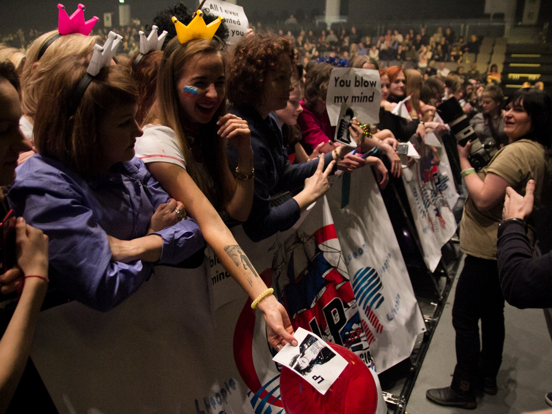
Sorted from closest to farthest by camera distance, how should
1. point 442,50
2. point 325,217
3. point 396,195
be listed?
point 325,217
point 396,195
point 442,50

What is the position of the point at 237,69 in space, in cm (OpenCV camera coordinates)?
(-18, -65, 197)

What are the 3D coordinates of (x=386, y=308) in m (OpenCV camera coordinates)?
(0.72, 0.66, 2.70)

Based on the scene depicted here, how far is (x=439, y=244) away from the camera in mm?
4162

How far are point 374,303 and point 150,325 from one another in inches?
64.2

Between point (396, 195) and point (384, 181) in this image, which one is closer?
point (384, 181)

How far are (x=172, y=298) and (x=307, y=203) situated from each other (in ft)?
2.70

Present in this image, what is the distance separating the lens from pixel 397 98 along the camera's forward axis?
4.65 m

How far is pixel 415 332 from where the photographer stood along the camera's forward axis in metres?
2.93

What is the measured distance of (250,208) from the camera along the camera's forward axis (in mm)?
1701

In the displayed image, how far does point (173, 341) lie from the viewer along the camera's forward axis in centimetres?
144

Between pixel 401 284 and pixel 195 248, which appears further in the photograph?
pixel 401 284

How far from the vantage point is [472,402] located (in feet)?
8.28

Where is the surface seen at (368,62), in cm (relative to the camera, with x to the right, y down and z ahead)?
(85, -133, 382)

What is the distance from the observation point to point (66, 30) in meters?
1.75

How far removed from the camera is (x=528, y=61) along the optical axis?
9211mm

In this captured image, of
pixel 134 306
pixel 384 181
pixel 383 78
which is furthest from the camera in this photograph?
pixel 383 78

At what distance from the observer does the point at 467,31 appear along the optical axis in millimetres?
9760

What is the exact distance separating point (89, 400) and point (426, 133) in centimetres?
402

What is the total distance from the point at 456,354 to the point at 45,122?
107 inches

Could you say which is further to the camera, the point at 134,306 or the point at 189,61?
the point at 189,61

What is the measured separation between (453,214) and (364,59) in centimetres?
251

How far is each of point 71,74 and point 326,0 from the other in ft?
31.0
